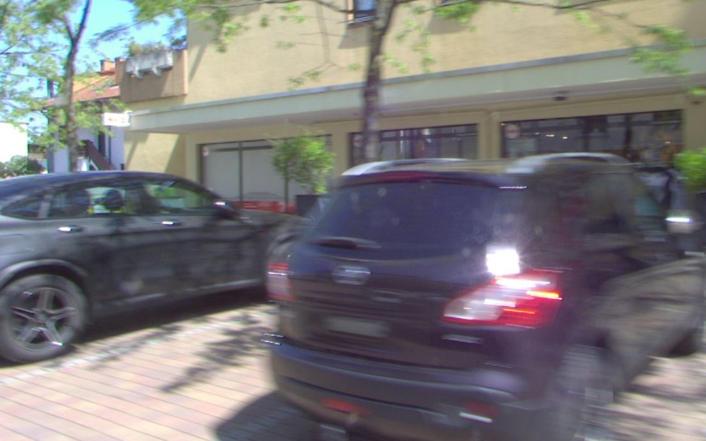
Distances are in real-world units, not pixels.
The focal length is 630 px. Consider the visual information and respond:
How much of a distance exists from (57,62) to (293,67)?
6.74 metres

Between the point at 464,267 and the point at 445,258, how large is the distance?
0.10 meters

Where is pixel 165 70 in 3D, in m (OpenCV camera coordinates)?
(-6.09, -4.81, 21.70)

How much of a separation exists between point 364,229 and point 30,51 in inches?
806

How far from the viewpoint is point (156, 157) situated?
22204mm

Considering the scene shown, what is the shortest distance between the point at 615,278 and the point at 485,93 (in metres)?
8.86

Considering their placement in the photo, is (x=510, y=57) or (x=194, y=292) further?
(x=510, y=57)

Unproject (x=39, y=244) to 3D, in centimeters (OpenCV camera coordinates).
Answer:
(-264, 19, 584)

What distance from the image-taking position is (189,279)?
6914 mm

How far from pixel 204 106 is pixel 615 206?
48.2 feet

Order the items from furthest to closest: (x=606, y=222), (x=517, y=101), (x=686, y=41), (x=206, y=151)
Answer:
(x=206, y=151) > (x=517, y=101) > (x=686, y=41) > (x=606, y=222)

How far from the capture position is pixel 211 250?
708 centimetres

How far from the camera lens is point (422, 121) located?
588 inches

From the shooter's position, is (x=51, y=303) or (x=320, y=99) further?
(x=320, y=99)

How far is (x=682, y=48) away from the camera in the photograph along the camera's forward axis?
7976 mm

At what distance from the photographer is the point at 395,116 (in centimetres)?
1545

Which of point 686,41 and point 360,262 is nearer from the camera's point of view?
point 360,262

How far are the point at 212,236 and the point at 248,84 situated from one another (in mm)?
12754

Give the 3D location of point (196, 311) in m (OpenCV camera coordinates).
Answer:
(-1.78, 1.01, 7.67)

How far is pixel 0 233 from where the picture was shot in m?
5.72

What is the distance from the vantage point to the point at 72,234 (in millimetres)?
6017

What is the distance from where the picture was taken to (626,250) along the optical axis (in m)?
3.25

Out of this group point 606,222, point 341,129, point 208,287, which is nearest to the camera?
point 606,222
